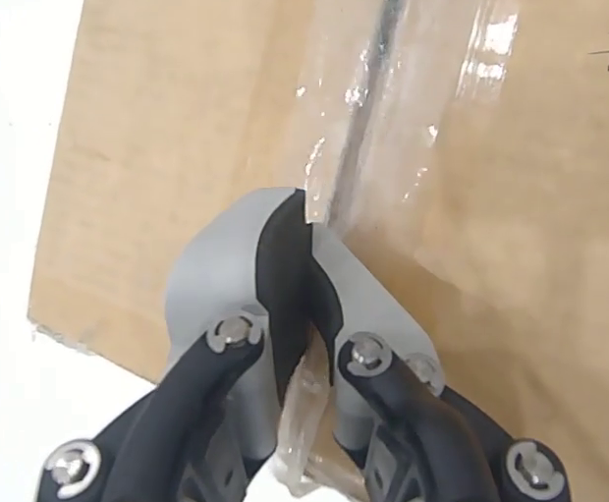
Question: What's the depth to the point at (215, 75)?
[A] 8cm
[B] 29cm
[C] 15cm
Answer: C

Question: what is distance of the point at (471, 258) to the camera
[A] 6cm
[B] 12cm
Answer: B

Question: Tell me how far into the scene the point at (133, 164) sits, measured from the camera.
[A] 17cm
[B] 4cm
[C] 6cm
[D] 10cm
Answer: A

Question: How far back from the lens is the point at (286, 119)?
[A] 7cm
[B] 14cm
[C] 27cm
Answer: B

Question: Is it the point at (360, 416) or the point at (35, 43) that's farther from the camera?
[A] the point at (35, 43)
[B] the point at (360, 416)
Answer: A

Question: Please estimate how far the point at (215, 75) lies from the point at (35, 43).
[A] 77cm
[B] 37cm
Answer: B

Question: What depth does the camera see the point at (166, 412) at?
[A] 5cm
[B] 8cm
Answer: B

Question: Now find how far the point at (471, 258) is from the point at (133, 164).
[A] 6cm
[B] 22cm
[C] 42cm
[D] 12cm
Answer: D

